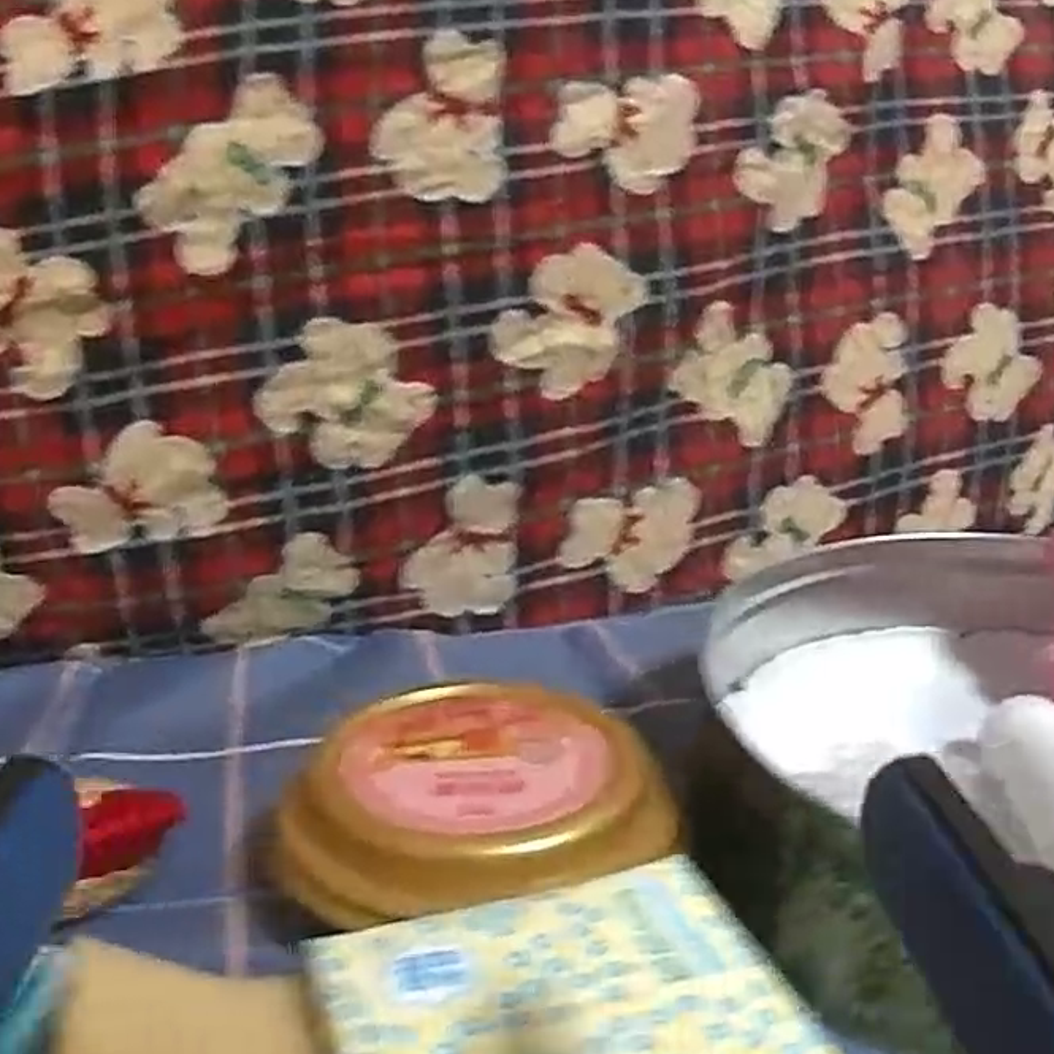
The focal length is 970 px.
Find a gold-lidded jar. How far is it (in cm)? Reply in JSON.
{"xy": [463, 793], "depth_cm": 25.7}
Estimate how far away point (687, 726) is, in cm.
38.1
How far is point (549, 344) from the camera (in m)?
0.451
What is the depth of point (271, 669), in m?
0.441
